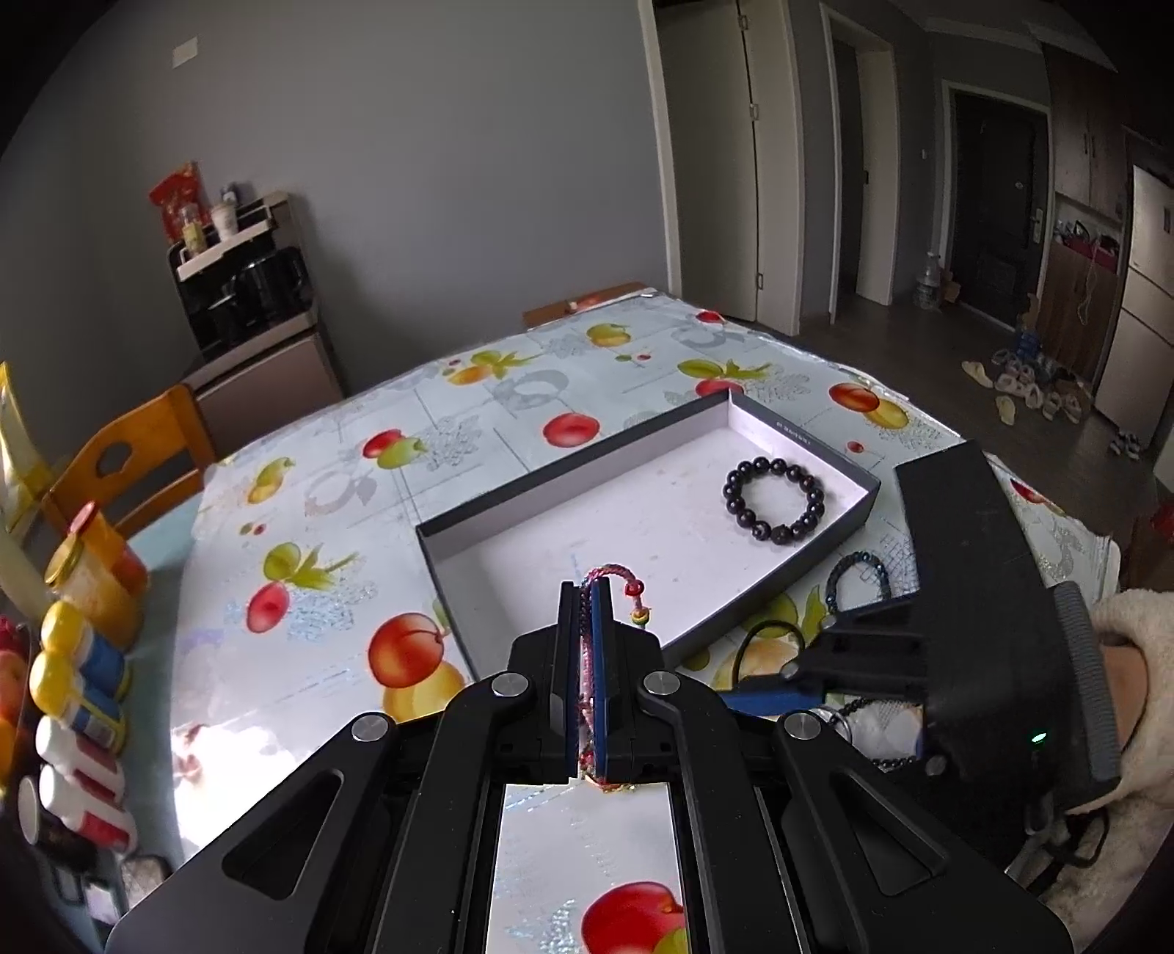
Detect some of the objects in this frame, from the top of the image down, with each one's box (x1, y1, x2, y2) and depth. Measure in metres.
- black coffee machine: [169, 199, 314, 360], 0.836 m
- wooden chair: [522, 281, 649, 329], 1.467 m
- shallow rectangular box: [418, 392, 880, 678], 0.350 m
- black beaded bracelet: [723, 456, 825, 545], 0.344 m

